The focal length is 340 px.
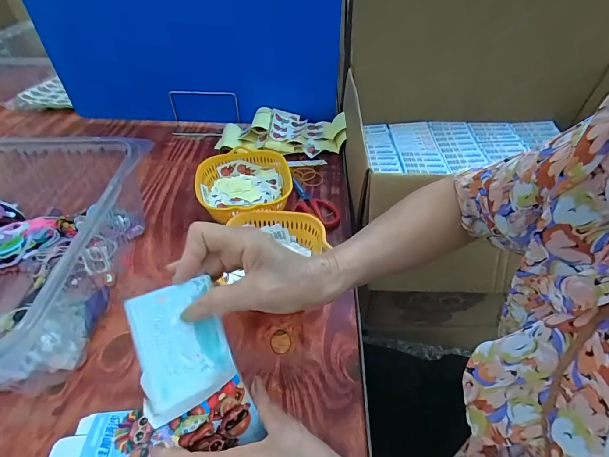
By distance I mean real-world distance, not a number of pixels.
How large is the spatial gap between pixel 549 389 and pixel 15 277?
617 millimetres

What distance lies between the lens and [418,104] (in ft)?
2.78

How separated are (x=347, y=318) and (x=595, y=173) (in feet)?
0.94

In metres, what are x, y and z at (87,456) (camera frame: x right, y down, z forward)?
(-0.200, 0.210, 0.312)

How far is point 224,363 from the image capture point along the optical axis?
10.76 inches

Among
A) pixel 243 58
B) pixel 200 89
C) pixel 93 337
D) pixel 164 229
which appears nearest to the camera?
pixel 93 337

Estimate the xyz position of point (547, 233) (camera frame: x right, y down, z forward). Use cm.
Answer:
(18.0, 0.4, 25.1)

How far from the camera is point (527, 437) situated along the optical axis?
0.804 ft

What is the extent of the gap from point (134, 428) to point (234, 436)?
137 mm

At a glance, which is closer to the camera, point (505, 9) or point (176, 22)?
point (176, 22)

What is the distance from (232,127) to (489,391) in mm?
670

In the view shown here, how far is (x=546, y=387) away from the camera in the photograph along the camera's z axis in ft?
0.77

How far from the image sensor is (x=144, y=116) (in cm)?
83.0

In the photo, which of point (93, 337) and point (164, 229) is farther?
point (164, 229)

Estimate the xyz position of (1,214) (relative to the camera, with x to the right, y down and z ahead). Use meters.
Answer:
(-0.456, -0.021, 0.508)

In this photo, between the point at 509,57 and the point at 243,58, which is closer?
the point at 243,58

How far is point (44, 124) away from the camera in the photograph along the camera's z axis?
0.80m

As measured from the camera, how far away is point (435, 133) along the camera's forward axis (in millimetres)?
775

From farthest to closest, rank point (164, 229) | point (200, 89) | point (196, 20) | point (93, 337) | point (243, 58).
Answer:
point (200, 89)
point (243, 58)
point (164, 229)
point (196, 20)
point (93, 337)

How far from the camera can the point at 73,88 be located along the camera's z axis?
766 millimetres

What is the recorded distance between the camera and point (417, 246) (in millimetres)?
341

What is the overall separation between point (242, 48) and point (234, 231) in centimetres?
46.8

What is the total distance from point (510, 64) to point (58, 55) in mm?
1044
